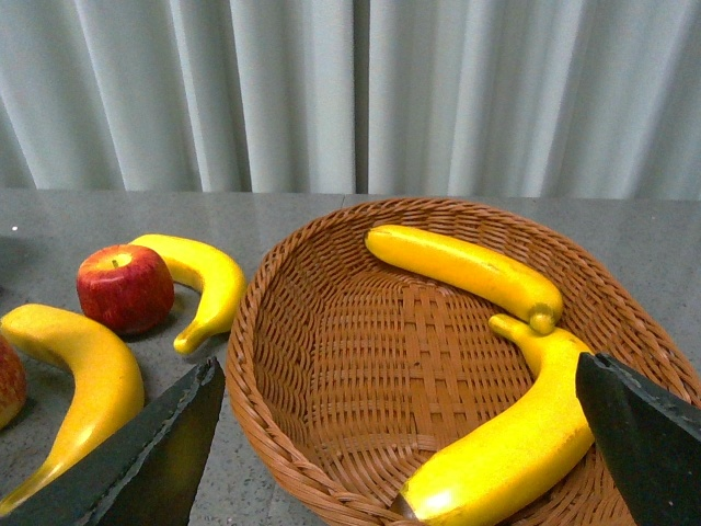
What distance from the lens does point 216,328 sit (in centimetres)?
34.1

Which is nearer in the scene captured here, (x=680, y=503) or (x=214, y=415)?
(x=680, y=503)

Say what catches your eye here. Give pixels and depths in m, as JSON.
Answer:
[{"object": "wicker basket", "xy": [330, 330], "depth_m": 0.348}]

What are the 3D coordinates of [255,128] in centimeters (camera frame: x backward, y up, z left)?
(-62.6, 20.1, 13.7)

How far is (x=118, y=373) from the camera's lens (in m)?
0.280

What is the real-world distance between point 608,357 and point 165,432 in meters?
0.091

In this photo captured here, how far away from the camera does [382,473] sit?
24.2cm

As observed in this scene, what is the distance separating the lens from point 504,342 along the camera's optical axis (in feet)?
1.095

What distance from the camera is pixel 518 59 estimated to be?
0.577m

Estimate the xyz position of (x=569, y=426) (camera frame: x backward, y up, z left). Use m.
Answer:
(-0.224, -0.082, -0.113)

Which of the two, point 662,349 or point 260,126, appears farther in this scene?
point 260,126

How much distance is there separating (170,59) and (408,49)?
337mm

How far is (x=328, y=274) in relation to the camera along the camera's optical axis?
1.299ft

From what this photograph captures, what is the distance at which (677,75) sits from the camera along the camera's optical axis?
559 millimetres

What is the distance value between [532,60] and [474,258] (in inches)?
14.24

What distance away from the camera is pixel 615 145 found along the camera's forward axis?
24.28 inches

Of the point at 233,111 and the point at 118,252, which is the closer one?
the point at 118,252

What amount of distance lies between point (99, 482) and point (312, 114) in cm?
62.2
